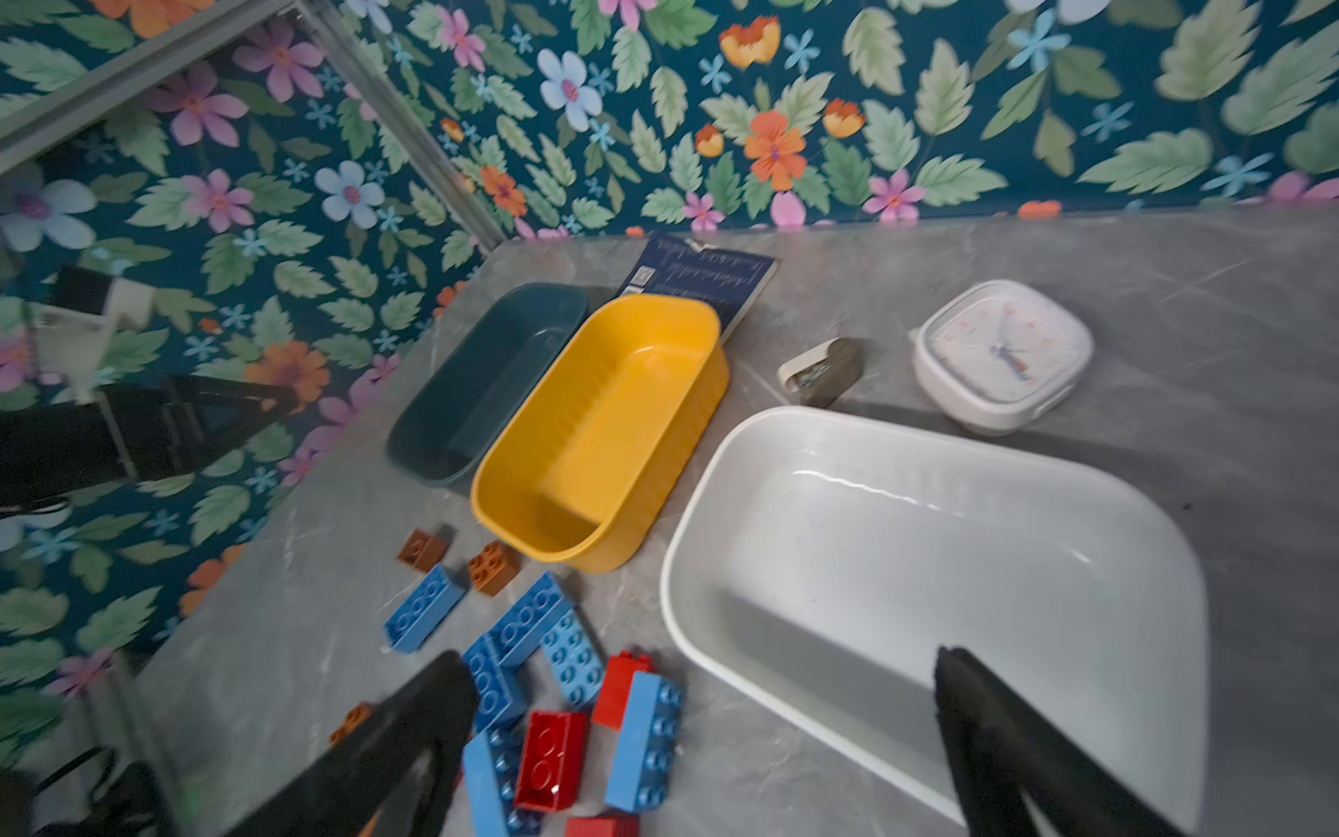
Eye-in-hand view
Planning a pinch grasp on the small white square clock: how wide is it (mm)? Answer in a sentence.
I'd estimate 102 mm.
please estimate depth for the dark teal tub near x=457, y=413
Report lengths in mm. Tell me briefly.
About 551 mm.
